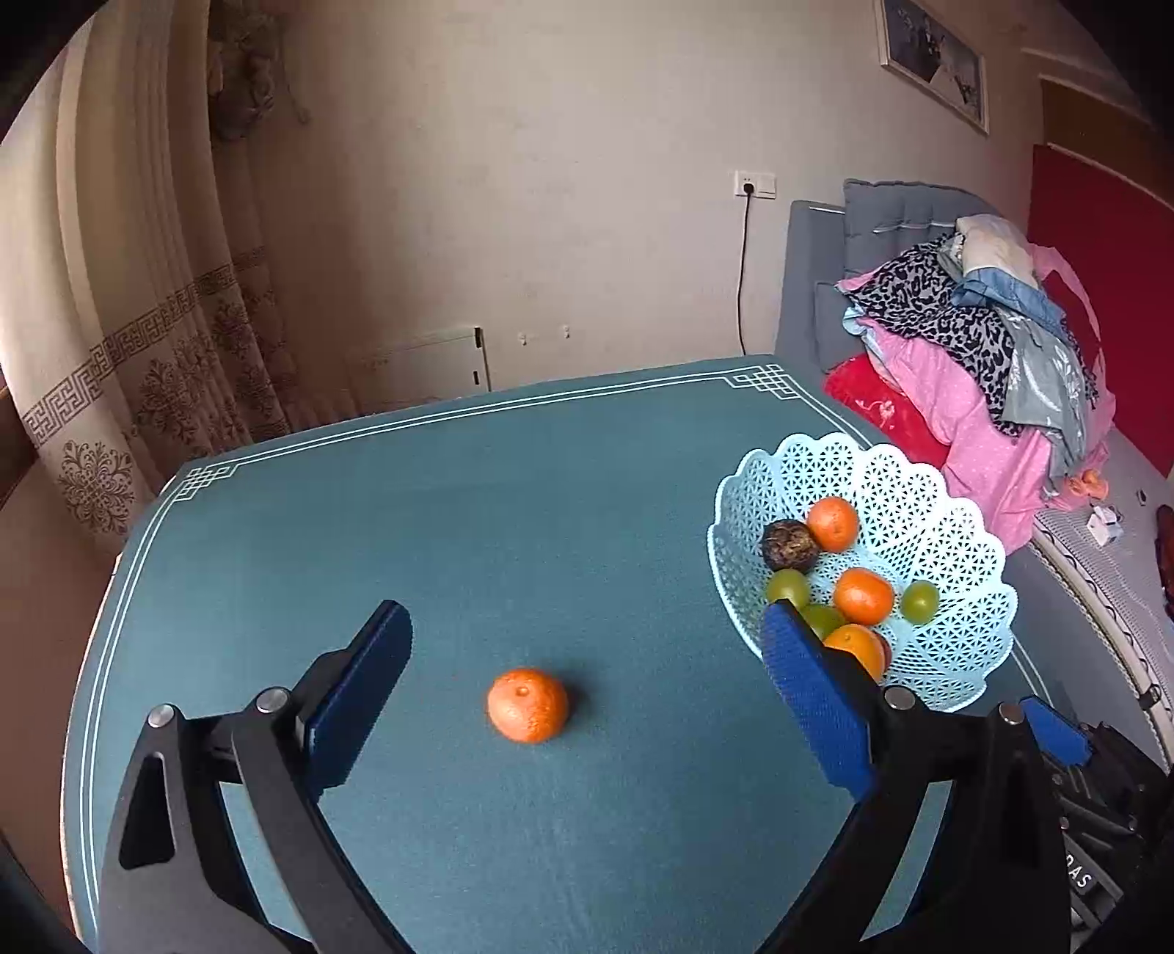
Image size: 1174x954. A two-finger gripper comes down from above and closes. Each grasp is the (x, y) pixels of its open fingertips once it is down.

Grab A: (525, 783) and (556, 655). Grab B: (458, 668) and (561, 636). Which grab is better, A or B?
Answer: A

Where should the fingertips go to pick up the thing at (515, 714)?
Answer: [[473, 729], [586, 696]]

